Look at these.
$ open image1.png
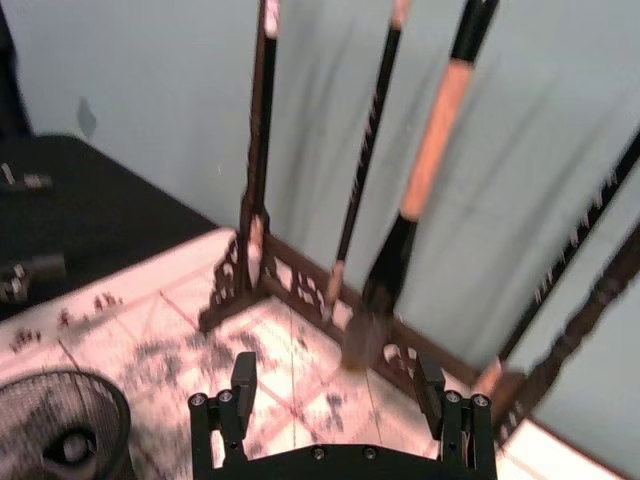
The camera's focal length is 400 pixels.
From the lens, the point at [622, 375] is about 31.0cm away.
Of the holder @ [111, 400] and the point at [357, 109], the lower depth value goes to the holder @ [111, 400].
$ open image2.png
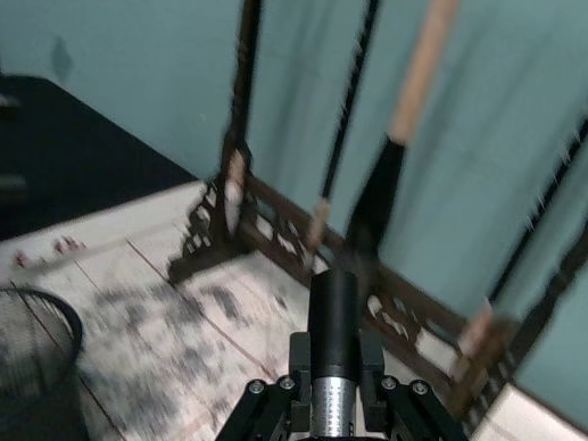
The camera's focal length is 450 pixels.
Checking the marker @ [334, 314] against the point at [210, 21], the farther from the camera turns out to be the point at [210, 21].
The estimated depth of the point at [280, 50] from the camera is 43.2cm.
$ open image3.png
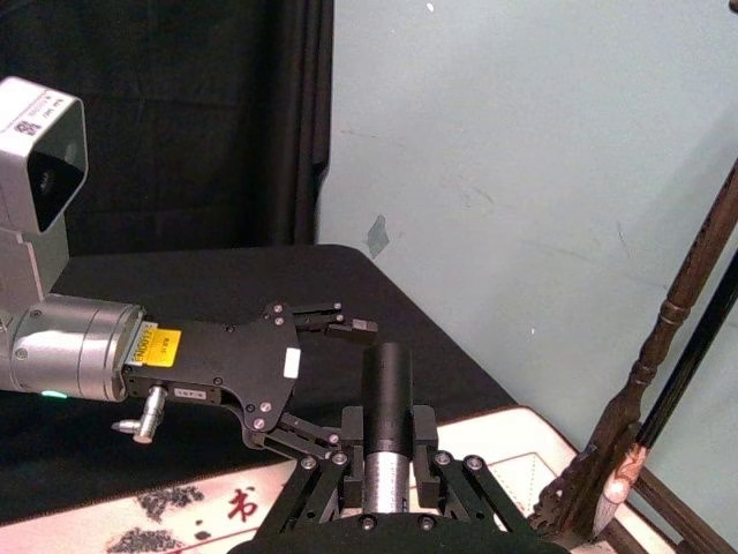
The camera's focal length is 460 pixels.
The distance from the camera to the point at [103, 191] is 73.7cm.
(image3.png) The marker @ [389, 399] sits 16.3cm from the camera.
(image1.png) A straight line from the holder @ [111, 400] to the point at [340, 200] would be 27.4cm long.
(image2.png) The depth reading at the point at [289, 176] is 47.5cm.
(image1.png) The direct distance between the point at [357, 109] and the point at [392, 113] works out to 3.7cm.
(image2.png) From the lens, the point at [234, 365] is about 34.2cm away.
